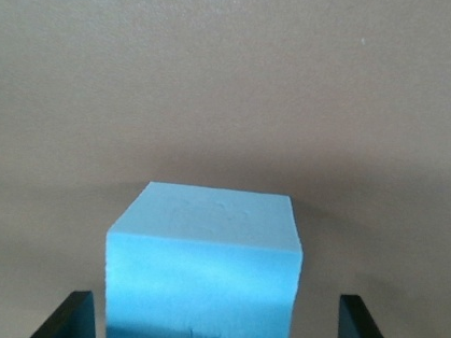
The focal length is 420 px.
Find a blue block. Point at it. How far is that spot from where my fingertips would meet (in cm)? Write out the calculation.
Where the fingertips would meet: pixel (220, 302), depth ≈ 16.4 cm
Blue block: pixel (203, 259), depth ≈ 12.4 cm
Forward = object depth - fingertip depth = 12.4 - 16.4 = -4.0 cm
Right of the fingertips ≈ -0.2 cm
Down from the fingertips ≈ -2.7 cm
Distance = √(forward² + right² + down²) = √((-4.0)² + (-0.2)² + (-2.7)²) = 4.8 cm
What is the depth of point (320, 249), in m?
0.186
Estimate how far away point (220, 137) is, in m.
0.178
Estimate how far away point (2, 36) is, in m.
0.171
